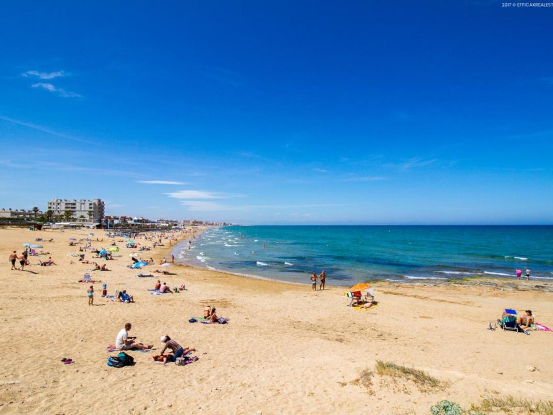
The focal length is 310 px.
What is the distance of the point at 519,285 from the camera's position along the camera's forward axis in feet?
93.2

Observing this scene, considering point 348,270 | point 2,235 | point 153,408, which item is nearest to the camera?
point 153,408

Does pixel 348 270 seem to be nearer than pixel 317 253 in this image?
Yes

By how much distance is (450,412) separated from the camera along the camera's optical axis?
6069 millimetres

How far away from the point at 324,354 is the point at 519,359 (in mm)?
6702

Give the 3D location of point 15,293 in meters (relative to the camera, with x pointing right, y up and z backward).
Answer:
(-13.67, -4.52, -15.53)

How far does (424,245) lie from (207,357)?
76052mm

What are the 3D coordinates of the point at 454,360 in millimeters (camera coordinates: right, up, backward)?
(5910, -5118, -10469)

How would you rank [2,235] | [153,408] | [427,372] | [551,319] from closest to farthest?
1. [153,408]
2. [427,372]
3. [551,319]
4. [2,235]

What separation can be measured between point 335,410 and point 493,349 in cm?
852

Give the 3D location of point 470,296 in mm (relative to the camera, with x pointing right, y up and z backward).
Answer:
(14208, -6625, -23203)

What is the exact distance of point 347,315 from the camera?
16.6m

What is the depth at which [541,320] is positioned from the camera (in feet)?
54.6

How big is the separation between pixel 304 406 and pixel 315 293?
1645 centimetres

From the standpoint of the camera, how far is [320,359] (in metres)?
9.93

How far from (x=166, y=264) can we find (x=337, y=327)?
2070cm

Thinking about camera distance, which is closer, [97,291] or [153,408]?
[153,408]

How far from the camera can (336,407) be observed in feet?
22.6

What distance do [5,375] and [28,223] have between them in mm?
89536

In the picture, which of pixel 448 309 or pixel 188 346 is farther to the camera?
pixel 448 309

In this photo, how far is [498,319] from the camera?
16381 millimetres

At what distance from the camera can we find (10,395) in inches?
256

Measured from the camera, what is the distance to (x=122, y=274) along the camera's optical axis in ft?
85.6
